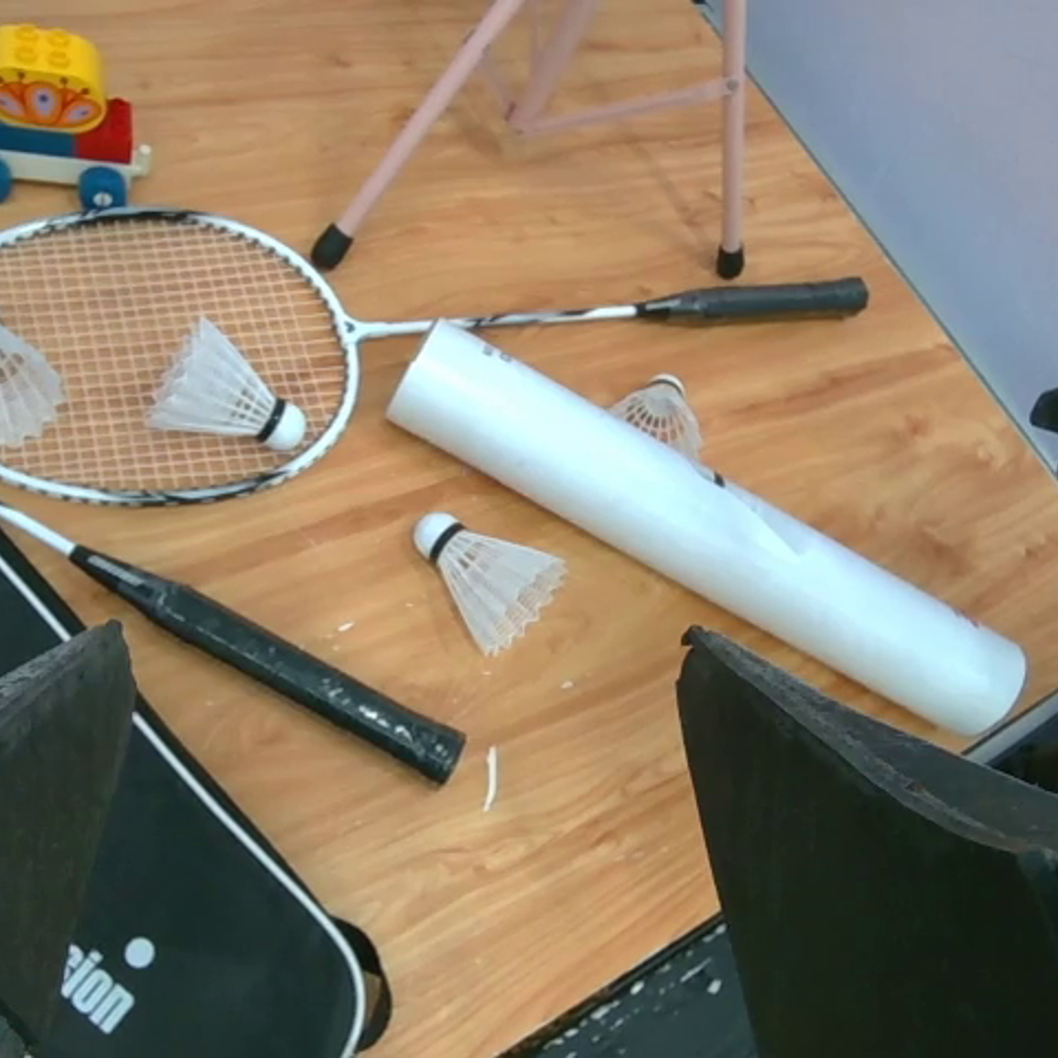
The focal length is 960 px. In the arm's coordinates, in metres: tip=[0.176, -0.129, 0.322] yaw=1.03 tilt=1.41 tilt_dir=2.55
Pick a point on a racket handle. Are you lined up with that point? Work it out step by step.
Racket handle: at (426, 743)
Where the gripper would land if lowered straight down: (212, 907)
Gap right in the picture ≈ 0.093 m
Gap up in the picture ≈ 0.078 m
Picture right, in the arm's axes = (cos(yaw), sin(yaw)) = (cos(1.03), sin(1.03)) = (0.515, 0.857)
Picture up, in the arm's axes = (-sin(yaw), cos(yaw)) = (-0.857, 0.515)
Move = gap right * picture right + gap up * picture up = 0.093 * (0.515, 0.857) + 0.078 * (-0.857, 0.515) = (-0.019, 0.120) m
Goal = tip + move = (0.176, -0.129) + (-0.019, 0.120) = (0.157, -0.009) m
Distance to move = sqrt((-0.019)^2 + 0.120^2) = 0.121 m
Lined up (within 0.02 m)? 0.121 >= 0.02, so no
